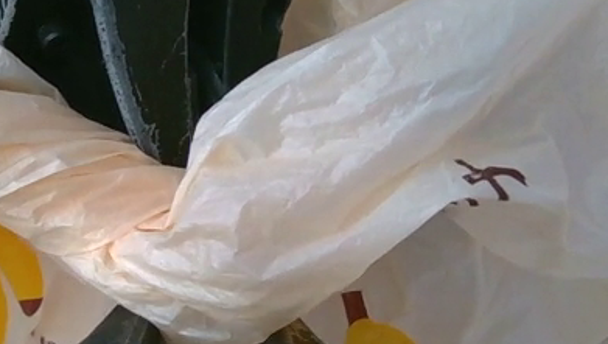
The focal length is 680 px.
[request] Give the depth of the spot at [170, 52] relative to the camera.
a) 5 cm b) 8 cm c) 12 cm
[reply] c) 12 cm
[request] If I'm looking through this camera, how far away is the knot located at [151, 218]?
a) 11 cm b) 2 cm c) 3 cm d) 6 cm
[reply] a) 11 cm
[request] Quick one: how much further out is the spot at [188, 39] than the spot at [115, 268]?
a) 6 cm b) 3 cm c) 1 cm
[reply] b) 3 cm
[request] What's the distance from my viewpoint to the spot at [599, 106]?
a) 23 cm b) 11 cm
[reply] b) 11 cm
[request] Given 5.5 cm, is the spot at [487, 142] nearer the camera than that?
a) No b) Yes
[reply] a) No
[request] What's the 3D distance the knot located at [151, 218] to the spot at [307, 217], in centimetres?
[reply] 3 cm
